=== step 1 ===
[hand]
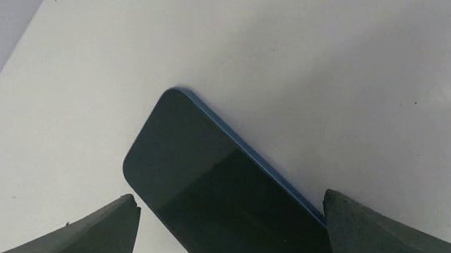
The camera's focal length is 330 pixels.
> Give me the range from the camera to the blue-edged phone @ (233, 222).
168 millimeters
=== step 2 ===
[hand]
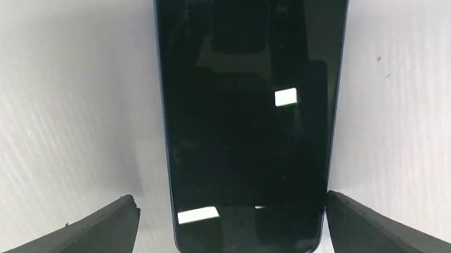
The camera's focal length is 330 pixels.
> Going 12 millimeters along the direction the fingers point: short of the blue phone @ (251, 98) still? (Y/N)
Y
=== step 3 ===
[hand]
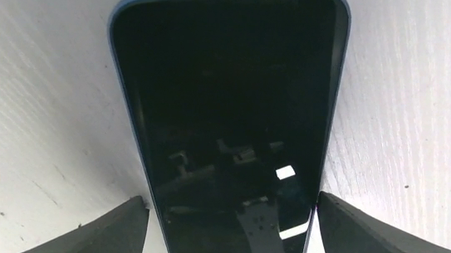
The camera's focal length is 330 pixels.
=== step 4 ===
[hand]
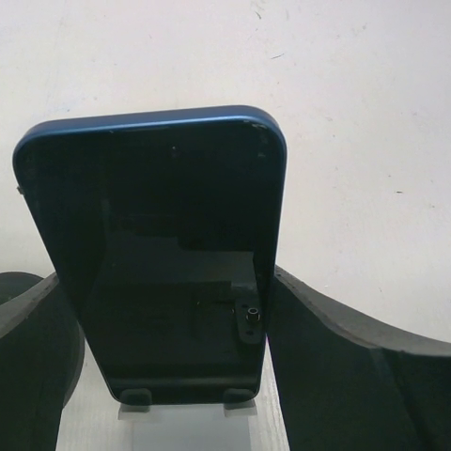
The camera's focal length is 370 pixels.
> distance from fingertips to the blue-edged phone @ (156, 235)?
41 millimeters
